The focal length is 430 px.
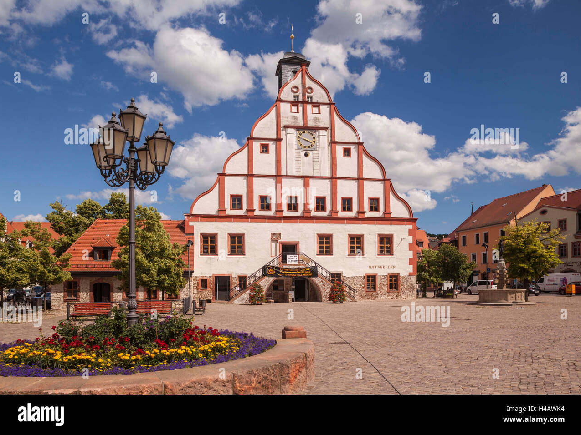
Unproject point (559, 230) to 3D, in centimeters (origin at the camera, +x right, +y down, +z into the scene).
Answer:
(2475, 119, 3902)

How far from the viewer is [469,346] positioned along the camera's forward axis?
11173mm

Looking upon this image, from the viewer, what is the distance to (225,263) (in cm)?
3226

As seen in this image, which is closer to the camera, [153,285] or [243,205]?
[153,285]

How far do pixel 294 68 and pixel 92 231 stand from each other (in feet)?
74.4

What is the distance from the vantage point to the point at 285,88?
3531cm

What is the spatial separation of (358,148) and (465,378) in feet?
95.8

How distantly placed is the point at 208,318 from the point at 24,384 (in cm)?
1602

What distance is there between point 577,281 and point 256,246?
3255 centimetres

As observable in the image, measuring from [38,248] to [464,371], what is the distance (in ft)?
74.5

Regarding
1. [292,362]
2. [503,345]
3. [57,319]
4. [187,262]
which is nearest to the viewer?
[292,362]

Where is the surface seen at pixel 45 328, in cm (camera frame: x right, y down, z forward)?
(-991, 448, 1720)

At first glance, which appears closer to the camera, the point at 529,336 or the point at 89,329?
the point at 89,329

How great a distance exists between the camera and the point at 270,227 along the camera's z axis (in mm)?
33159

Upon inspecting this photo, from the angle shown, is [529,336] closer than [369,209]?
Yes

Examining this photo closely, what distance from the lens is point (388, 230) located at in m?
35.1

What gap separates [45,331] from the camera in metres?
16.1

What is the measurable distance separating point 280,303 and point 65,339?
25049 millimetres

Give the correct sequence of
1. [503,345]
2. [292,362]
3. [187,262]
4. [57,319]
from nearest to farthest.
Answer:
[292,362]
[503,345]
[57,319]
[187,262]

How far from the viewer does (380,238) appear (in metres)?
35.1

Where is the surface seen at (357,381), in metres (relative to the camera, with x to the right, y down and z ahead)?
(1.17, 2.89, 7.45)

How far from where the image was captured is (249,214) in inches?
1299

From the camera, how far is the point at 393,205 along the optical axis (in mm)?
35705
